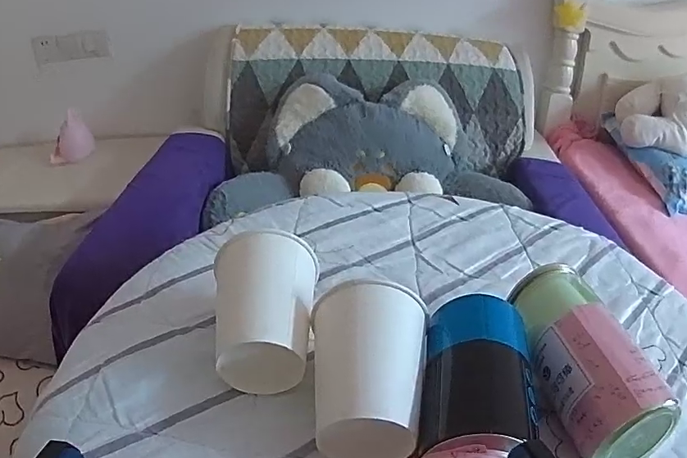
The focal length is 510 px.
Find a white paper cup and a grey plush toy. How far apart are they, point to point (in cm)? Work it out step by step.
White paper cup: pixel (369, 324), depth ≈ 26.9 cm
Grey plush toy: pixel (328, 142), depth ≈ 93.7 cm
Difference in the image plane ≈ 31.4 cm
Depth difference = 93.7 - 26.9 = 66.8 cm
Straight-line distance = √(difference in the image plane² + depth difference²) = √(31.4² + 66.8²) = 73.8 cm
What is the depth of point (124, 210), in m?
0.780
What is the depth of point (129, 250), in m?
0.714
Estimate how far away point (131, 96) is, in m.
1.264
